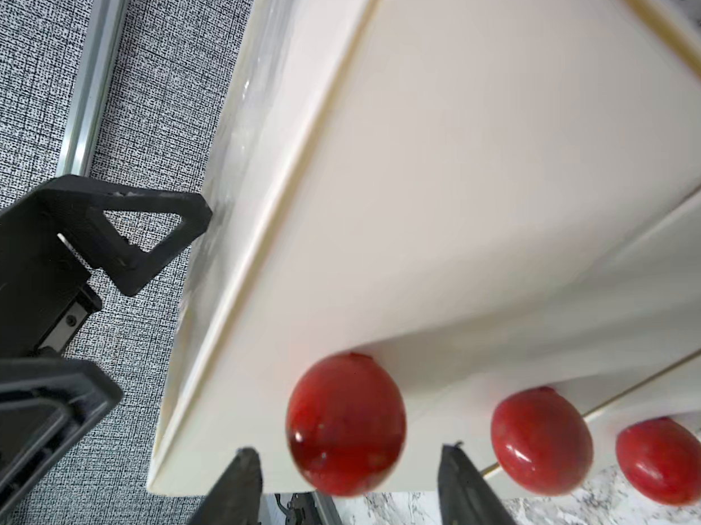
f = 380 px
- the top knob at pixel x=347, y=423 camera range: 3.5 inches.
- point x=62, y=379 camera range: 4.2 inches.
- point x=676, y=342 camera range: 4.5 inches.
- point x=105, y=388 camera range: 4.5 inches.
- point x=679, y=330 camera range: 4.3 inches.
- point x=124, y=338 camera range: 24.2 inches.
